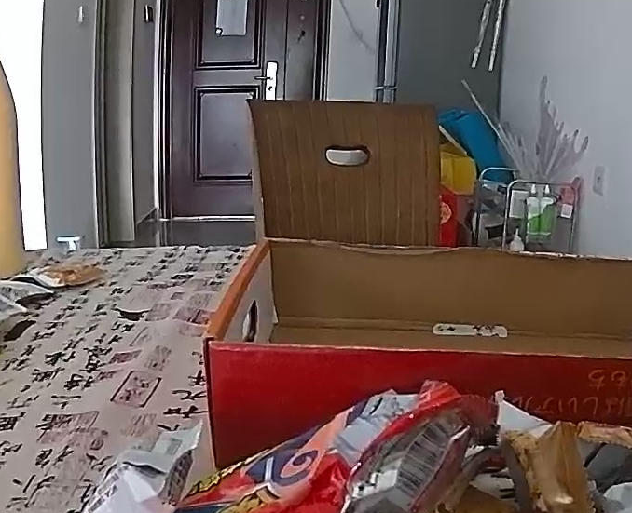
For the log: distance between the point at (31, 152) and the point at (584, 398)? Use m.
2.774 metres or so.

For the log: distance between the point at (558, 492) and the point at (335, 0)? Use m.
4.877 metres or so.

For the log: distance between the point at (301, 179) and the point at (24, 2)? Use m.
1.930 metres or so.

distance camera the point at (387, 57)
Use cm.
The point at (387, 57) sits about 317.7 centimetres away.

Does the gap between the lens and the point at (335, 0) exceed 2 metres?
yes

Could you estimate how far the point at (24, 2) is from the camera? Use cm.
255.2 centimetres from the camera.

